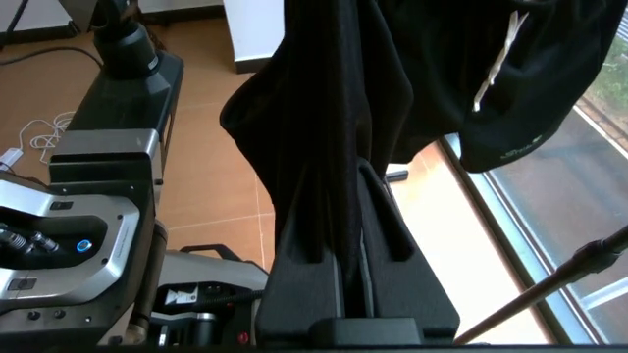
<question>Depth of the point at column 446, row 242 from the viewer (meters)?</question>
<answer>Looks like 1.23 m.</answer>
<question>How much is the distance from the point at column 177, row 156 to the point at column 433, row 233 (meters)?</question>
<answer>Roughly 1.23 m in a straight line.</answer>
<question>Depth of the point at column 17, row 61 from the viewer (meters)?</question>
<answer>The point at column 17, row 61 sits about 2.12 m away.</answer>
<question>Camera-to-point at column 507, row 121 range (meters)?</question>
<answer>Around 0.60 m.</answer>
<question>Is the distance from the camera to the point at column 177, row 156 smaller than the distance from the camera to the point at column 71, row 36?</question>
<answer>yes</answer>
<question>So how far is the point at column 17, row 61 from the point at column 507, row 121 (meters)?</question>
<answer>It comes to 2.89 m.</answer>
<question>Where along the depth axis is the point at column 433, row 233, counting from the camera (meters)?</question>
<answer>I'd estimate 1.25 m.</answer>
